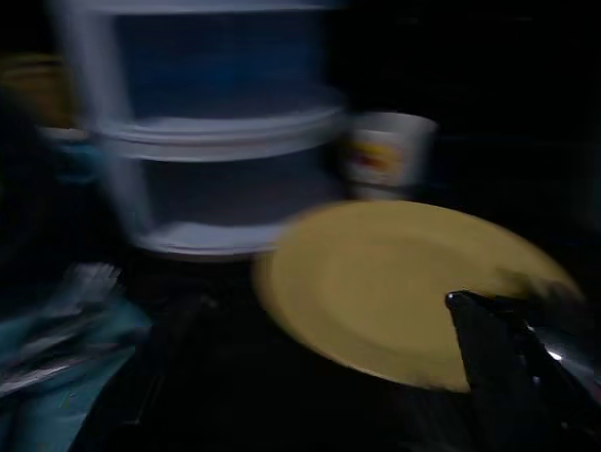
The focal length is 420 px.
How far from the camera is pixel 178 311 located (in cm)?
9.3

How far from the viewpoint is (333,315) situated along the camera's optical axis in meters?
0.285

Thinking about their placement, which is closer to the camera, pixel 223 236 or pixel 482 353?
pixel 482 353

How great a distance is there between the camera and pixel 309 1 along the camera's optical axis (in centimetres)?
29.9

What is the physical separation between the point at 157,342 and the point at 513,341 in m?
0.070

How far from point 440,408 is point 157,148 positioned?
26.2cm

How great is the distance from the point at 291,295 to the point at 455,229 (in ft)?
0.551

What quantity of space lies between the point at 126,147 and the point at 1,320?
0.496 feet

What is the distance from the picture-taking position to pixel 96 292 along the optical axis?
292 millimetres

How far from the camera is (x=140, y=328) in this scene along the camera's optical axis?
0.271 metres

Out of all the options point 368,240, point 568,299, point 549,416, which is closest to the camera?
point 549,416

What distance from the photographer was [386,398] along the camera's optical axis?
0.748ft

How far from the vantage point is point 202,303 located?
0.095 metres

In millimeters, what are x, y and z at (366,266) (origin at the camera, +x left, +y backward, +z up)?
(-53, -333, -33)

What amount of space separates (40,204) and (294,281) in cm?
18.0

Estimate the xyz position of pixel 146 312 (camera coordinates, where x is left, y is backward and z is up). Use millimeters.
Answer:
(110, -296, -62)

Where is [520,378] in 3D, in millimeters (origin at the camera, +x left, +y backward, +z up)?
(-40, -74, -28)

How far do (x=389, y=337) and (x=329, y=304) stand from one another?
4.8 cm

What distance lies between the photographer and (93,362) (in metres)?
0.250

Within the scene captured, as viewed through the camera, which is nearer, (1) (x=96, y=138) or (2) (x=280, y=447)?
(2) (x=280, y=447)

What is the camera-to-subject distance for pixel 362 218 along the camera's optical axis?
1.252ft

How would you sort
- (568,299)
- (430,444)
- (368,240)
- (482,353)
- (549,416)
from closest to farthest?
1. (549,416)
2. (482,353)
3. (430,444)
4. (568,299)
5. (368,240)
